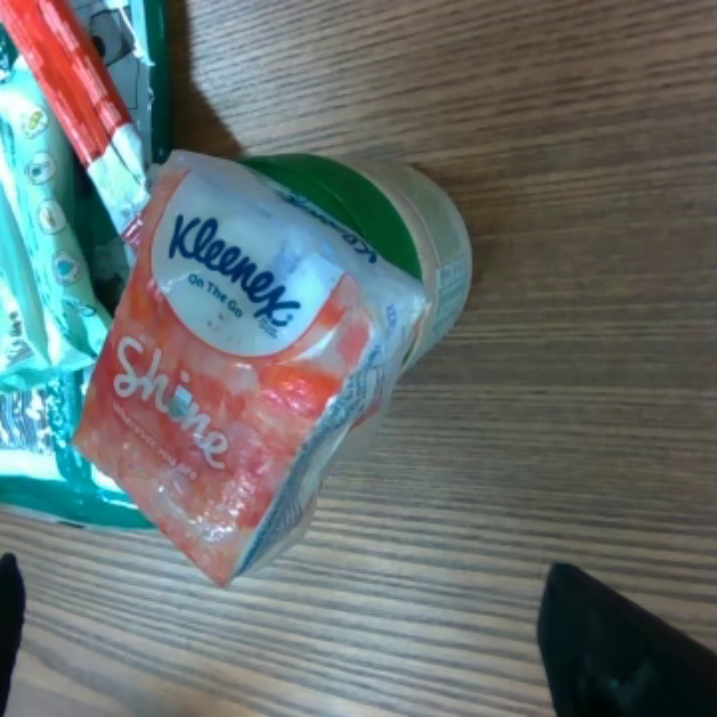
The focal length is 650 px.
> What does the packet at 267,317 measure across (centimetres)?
5.3 centimetres
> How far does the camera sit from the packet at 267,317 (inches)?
4.4 inches
